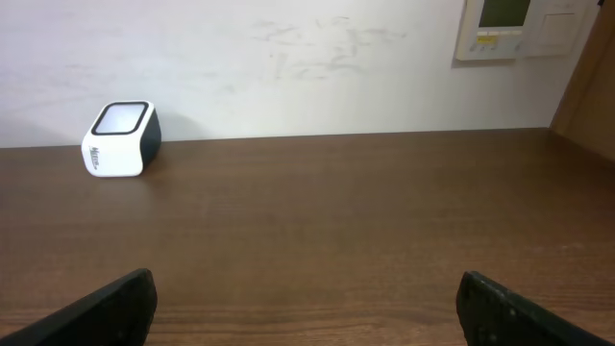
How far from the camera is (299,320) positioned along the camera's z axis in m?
0.274

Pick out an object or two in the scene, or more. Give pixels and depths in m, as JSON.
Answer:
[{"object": "wall panel", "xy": [492, 27], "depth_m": 0.564}]

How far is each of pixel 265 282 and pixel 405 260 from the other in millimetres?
149

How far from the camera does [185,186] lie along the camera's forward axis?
472mm

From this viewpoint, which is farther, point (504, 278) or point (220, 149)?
point (220, 149)

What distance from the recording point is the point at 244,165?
529mm

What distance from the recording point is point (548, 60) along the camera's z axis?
607 millimetres

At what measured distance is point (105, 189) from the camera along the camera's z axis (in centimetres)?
46.6

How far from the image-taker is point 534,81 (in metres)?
0.625

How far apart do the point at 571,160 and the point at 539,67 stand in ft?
0.661

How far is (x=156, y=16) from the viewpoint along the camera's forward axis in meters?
0.517

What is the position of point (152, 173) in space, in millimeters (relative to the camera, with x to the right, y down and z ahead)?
(-250, 3, 509)

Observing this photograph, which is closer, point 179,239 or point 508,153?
point 179,239

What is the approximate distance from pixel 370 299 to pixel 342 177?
229mm

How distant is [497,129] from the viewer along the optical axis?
0.666 m

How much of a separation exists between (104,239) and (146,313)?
0.342 m

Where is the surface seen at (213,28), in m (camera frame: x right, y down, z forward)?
(-0.156, -0.246, 0.533)
